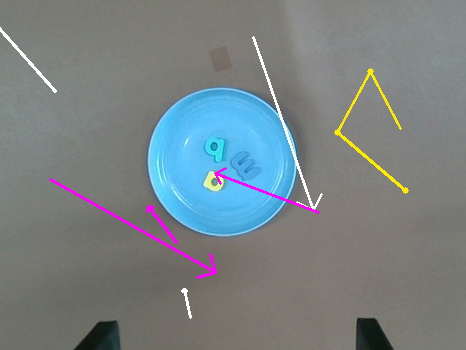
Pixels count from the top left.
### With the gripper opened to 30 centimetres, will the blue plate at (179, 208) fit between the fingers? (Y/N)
Y

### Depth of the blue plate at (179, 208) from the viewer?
54.7 centimetres

